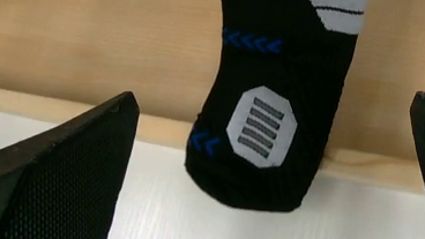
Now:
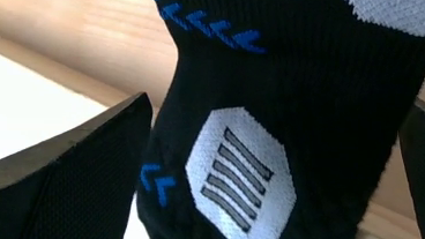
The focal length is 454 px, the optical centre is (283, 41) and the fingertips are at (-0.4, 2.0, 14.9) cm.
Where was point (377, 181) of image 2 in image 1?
[334, 114]
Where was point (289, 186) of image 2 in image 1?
[293, 120]
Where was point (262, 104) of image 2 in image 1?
[277, 80]
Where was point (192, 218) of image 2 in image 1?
[231, 158]
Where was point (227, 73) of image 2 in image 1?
[257, 67]
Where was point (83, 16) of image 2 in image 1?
[89, 72]
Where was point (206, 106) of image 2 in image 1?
[240, 90]
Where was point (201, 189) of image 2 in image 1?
[238, 139]
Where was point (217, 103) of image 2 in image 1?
[248, 86]
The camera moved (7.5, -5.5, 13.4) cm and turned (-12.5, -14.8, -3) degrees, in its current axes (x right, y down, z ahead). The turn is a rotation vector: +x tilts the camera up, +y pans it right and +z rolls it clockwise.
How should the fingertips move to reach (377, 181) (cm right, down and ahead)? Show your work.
Same point in image 1: (334, 114)
Lens distortion: small
With the camera's turn undone = (334, 114) rotated by (12.5, 14.8, 3) degrees = (457, 21)
Parallax in y = 21 - 181 = -160 px
Pixels from centre = 21 - 41 = -20 px
Depth = (focal length · move down - pixels from centre · move ahead) / parallax = (454 · (-5.5) - (-20) · 13.4) / (-160) = (-2497 - (-268)) / (-160) = -2229 / (-160) = 13.9 cm
Right of the camera = (x - centre x) · depth / focal length = (377 - 283) · 13.9 / 454 = 2.9 cm
Down from the camera = (y - centre y) · depth / focal length = (181 - 41) · 13.9 / 454 = 4.3 cm
Offset = (right, down, depth) - fingertips = (2.9, 4.3, 13.9) - (-0.4, 2.0, 14.9) = (3.3, 2.3, -1.0) cm
Between the fingers? maybe
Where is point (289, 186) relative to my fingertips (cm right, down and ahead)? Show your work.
Same point in image 1: (293, 120)
Lens distortion: small
With the camera's turn undone = (293, 120) rotated by (12.5, 14.8, 3) degrees = (411, 24)
Parallax in y = 24 - 186 = -162 px
Pixels from centre = 24 - 41 = -17 px
Depth = (focal length · move down - pixels from centre · move ahead) / parallax = (454 · (-5.5) - (-17) · 13.4) / (-162) = (-2497 - (-227.8)) / (-162) = -2269.2 / (-162) = 14.0 cm
Right of the camera = (x - centre x) · depth / focal length = (289 - 283) · 14.0 / 454 = 0.2 cm
Down from the camera = (y - centre y) · depth / focal length = (186 - 41) · 14.0 / 454 = 4.5 cm
Offset = (right, down, depth) - fingertips = (0.2, 4.5, 14.0) - (-0.4, 2.0, 14.9) = (0.6, 2.5, -0.9) cm
Between the fingers? yes
